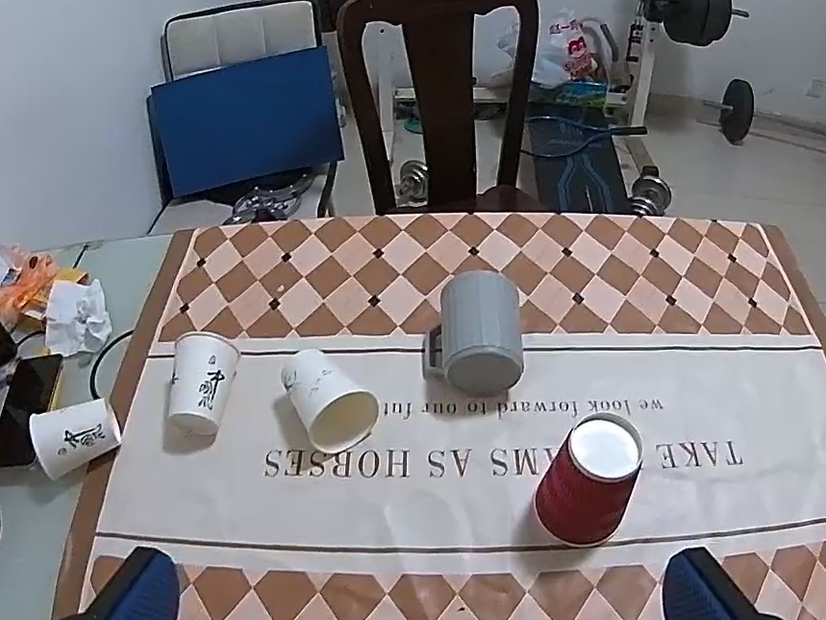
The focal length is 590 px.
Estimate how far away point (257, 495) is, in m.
0.544
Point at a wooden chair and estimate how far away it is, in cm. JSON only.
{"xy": [438, 97], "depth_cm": 113.7}
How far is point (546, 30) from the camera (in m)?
1.795
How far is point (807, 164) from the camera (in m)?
2.179
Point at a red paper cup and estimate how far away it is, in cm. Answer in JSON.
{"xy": [587, 482], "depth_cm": 43.3}
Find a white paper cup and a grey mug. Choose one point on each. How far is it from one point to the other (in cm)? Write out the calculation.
White paper cup: at (327, 400), depth ≈ 52.3 cm
Grey mug: at (483, 345), depth ≈ 54.9 cm
Gap across the image ≈ 15.0 cm
Depth gap = 54.9 − 52.3 = 2.6 cm
Straight-line distance = √(gap across the image² + depth gap²) = √(15.0² + 2.6²) = 15.2 cm
